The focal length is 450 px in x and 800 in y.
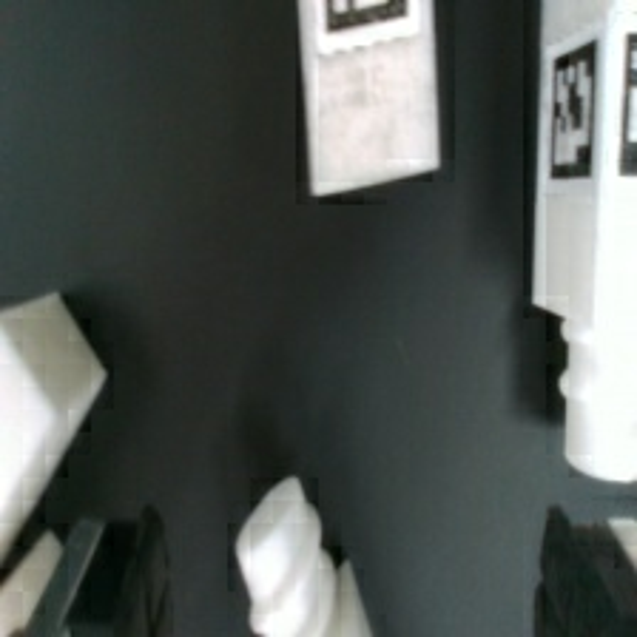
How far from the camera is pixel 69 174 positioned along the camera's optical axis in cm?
13.5

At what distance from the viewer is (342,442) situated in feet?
0.483

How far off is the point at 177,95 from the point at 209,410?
0.182 feet

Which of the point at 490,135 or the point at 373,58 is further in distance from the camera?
the point at 490,135

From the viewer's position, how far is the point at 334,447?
0.147 m

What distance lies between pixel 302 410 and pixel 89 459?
6.8 cm

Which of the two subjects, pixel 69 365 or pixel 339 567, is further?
pixel 339 567

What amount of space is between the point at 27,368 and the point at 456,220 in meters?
0.122

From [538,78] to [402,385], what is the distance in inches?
2.72

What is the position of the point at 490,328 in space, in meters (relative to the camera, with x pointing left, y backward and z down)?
(-0.055, -0.147, 0.003)

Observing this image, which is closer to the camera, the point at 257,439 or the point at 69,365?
the point at 69,365

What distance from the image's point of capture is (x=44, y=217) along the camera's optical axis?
136 mm

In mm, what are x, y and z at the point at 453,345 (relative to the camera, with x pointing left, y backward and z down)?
(-43, -147, 6)

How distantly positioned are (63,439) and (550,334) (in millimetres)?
150

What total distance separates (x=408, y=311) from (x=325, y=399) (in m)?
0.031

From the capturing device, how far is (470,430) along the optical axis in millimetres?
150

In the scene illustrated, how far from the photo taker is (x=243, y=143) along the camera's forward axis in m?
0.137

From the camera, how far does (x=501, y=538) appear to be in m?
0.153

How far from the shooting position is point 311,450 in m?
0.147

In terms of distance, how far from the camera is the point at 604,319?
11.9cm

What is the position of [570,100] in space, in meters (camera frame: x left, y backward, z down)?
(-0.069, -0.126, -0.033)
